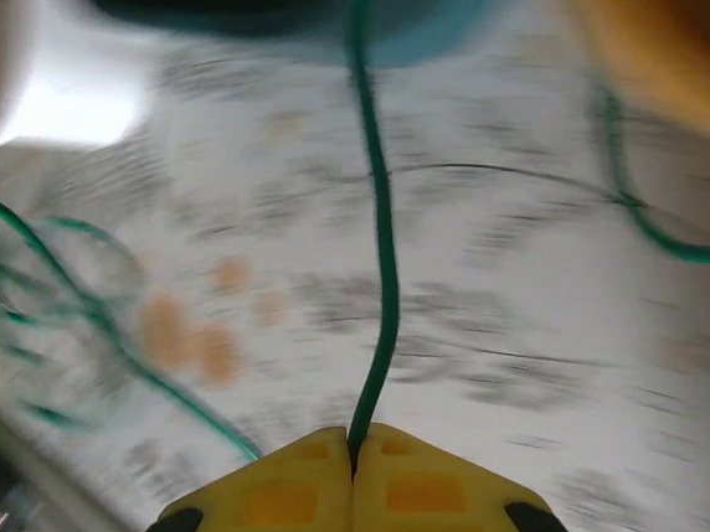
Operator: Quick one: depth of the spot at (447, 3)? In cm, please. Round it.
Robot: Estimated at 15 cm.
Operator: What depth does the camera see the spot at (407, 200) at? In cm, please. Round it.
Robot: Its depth is about 16 cm.
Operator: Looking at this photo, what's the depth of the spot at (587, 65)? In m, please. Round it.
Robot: Estimated at 0.13 m.
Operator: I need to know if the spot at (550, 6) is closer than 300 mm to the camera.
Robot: yes
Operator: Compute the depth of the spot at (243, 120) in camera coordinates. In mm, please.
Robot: Somewhere near 205 mm.
